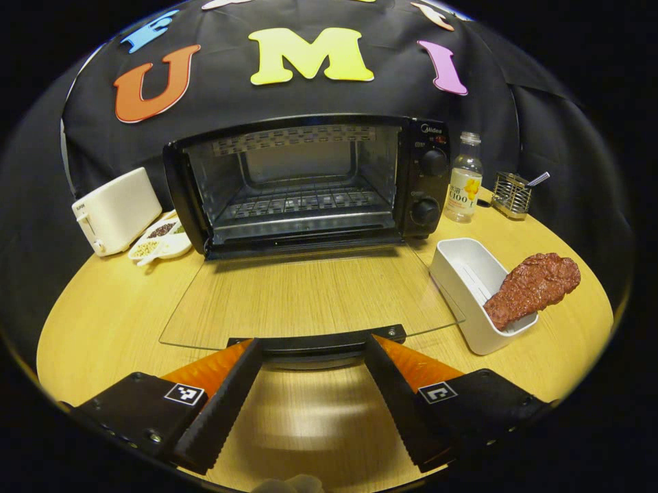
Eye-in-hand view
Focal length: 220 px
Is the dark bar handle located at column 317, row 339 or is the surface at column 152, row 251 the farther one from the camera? The surface at column 152, row 251.
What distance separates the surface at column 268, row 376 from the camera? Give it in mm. 149 millimetres.
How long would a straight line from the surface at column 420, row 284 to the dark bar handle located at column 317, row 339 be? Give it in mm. 151 millimetres.
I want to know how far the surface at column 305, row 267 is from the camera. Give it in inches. 11 inches.
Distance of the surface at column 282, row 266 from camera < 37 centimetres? Yes.
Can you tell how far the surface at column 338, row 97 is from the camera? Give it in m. 0.42 metres.
